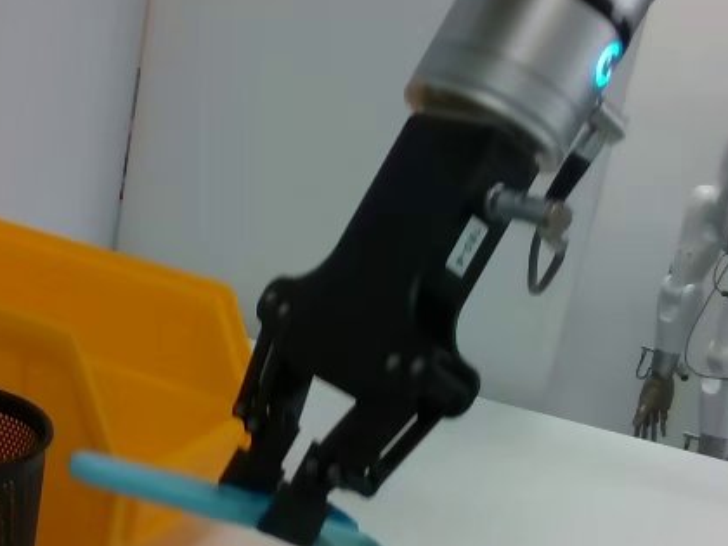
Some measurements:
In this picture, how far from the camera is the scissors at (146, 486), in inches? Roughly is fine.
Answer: 14 inches
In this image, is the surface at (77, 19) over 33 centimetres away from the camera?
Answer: yep
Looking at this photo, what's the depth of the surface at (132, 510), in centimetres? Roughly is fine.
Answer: 44 centimetres
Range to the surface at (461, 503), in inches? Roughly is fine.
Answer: 25 inches
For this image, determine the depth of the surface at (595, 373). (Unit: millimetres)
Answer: 2672 millimetres
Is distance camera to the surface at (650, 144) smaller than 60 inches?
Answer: nope
